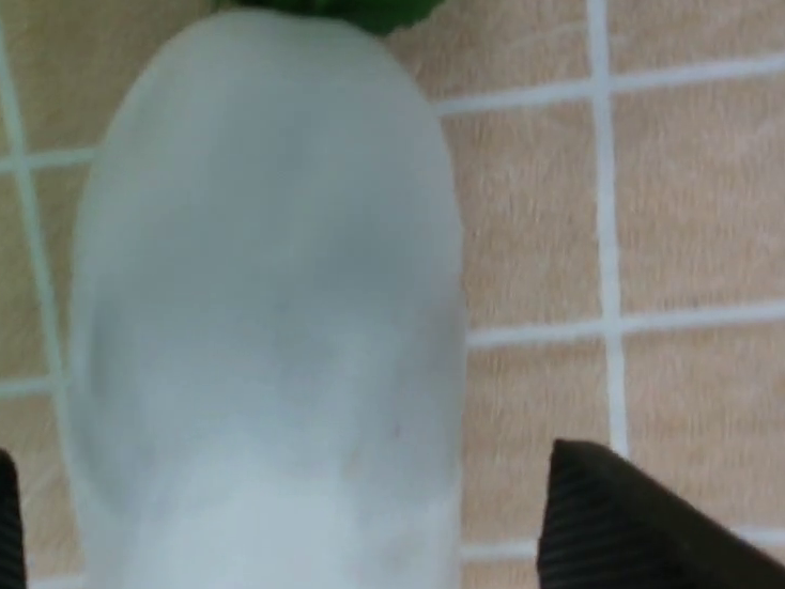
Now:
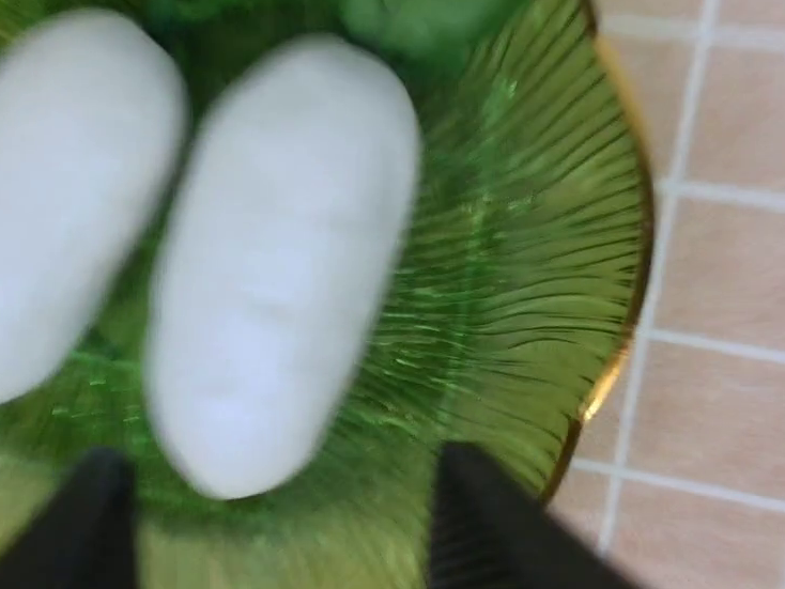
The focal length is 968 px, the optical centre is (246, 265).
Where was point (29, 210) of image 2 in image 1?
out of view
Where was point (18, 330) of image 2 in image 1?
out of view
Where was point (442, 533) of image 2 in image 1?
on the gripper
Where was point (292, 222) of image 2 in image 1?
out of view
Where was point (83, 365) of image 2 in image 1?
out of view
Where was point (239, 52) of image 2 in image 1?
out of view
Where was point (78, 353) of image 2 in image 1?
out of view
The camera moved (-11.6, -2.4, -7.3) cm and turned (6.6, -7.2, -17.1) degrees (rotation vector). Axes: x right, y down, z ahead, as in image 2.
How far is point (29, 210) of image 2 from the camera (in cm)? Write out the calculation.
In image 1: out of view, so can't triangulate
Depth ≈ 23.4 cm
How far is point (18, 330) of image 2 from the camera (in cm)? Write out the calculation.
In image 1: out of view, so can't triangulate
Depth ≈ 24.7 cm
